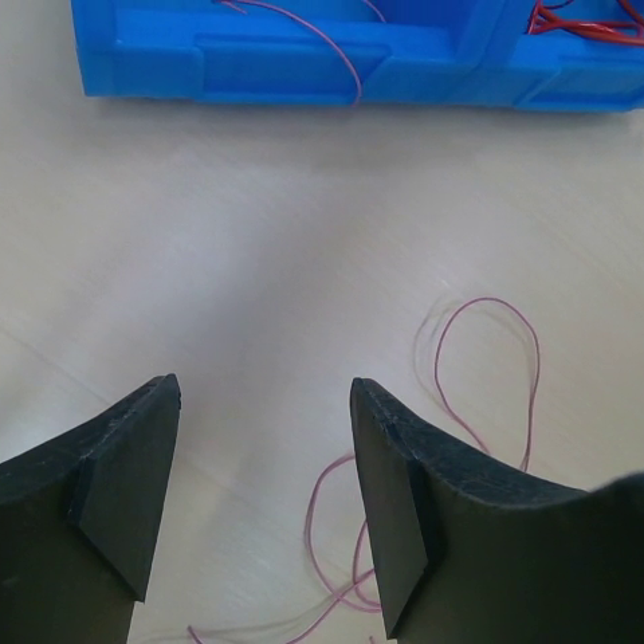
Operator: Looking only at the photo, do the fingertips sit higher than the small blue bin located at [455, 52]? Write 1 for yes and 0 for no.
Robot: 0.
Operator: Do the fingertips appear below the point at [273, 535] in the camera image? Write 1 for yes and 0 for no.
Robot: 0.
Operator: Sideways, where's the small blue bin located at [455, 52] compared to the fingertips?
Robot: 2.9 in right.
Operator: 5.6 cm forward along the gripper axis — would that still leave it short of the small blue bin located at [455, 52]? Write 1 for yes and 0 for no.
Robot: 1
